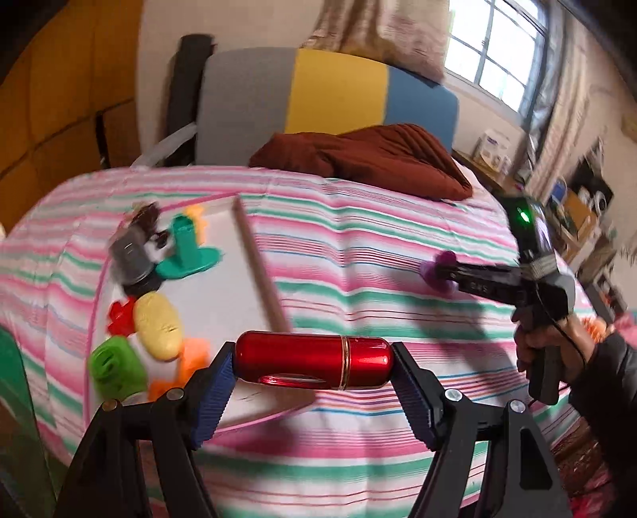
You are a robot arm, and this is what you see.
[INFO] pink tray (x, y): (259, 271)
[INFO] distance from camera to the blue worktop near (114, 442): blue worktop not visible
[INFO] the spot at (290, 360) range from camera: 3.8 inches
